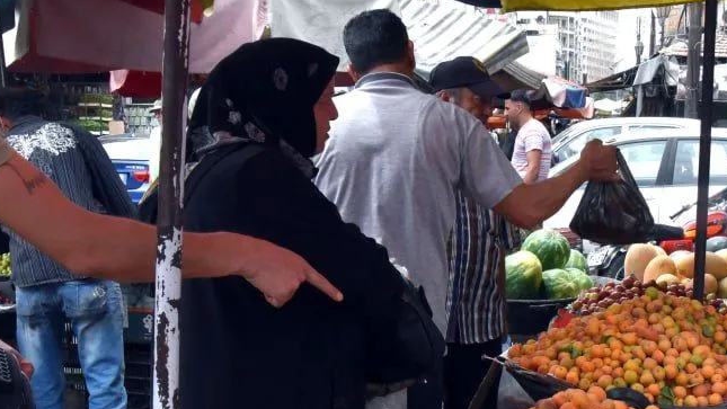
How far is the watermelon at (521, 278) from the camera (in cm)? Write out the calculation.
Opposite edges: (522, 250), (522, 300)
Real size ~ 33.7 cm
Size in the image = 300 - 250 = 50 px
Focal length ~ 980 px
Depth = focal length * real size / size in the image = 980 * 33.7 / 50 = 660.5 cm
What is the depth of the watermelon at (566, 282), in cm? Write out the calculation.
Opposite edges: (542, 283), (592, 283)
Real size ~ 34.0 cm
Size in the image = 592 - 542 = 50 px
Depth = focal length * real size / size in the image = 980 * 34.0 / 50 = 666.4 cm
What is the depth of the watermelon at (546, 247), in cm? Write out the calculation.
Opposite edges: (522, 247), (571, 247)
Real size ~ 35.2 cm
Size in the image = 571 - 522 = 49 px
Depth = focal length * real size / size in the image = 980 * 35.2 / 49 = 704.0 cm
